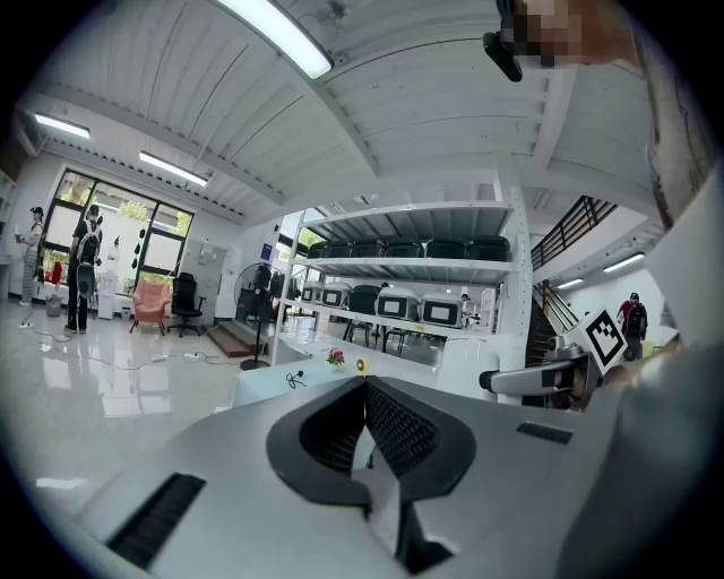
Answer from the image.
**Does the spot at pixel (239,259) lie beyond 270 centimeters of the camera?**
Yes

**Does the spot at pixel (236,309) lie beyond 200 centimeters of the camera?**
Yes

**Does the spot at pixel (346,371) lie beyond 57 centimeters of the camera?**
Yes

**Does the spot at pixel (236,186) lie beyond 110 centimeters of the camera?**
Yes

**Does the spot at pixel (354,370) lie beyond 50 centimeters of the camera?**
Yes

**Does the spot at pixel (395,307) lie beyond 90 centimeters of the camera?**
Yes

